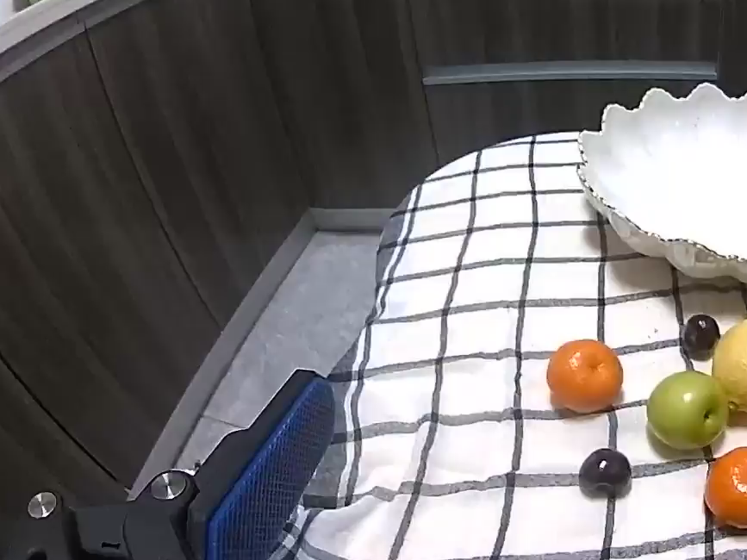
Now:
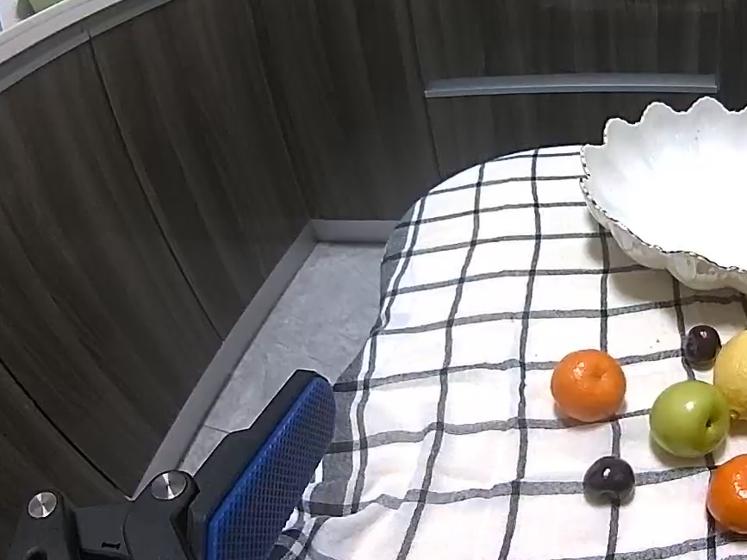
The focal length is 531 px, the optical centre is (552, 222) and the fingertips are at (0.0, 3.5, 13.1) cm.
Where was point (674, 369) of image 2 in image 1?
[672, 359]
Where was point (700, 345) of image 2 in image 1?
[698, 334]
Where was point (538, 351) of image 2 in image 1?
[535, 341]
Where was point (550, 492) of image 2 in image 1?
[546, 484]
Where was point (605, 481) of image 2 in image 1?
[602, 474]
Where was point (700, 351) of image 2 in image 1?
[698, 340]
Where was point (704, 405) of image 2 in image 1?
[702, 396]
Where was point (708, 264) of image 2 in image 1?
[707, 252]
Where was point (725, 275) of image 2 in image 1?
[723, 264]
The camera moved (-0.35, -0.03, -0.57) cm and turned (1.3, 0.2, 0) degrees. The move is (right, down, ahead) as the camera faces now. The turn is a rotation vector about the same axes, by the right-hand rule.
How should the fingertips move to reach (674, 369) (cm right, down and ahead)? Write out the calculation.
Match in image 1: (672, 359)
Lens distortion: small
Corrected for the turn = (672, 359) rotated by (-1.3, -0.2, 0) degrees = (671, 372)
Disparity in x = 671 − 674 = -3 px, too small to triangulate
Depth ≈ 36.1 cm
Right of the camera ≈ 8.7 cm
Down from the camera ≈ 10.4 cm
From the fingertips = (right, down, depth) − fingertips = (8.7, 10.4, 36.1) − (0.0, 3.5, 13.1) = (8.7, 6.9, 23.0) cm
If I closed now, would that point be between the fingertips? no
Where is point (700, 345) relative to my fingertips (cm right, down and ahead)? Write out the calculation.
Match in image 1: (698, 334)
Lens distortion: small
Corrected for the turn = (698, 334) rotated by (-1.3, -0.2, 0) degrees = (697, 347)
Disparity in x = 697 − 700 = -3 px, too small to triangulate
Depth ≈ 35.3 cm
Right of the camera ≈ 10.3 cm
Down from the camera ≈ 8.5 cm
From the fingertips = (right, down, depth) − fingertips = (10.3, 8.5, 35.3) − (0.0, 3.5, 13.1) = (10.3, 5.0, 22.2) cm
If I closed now, would that point be between the fingertips? no
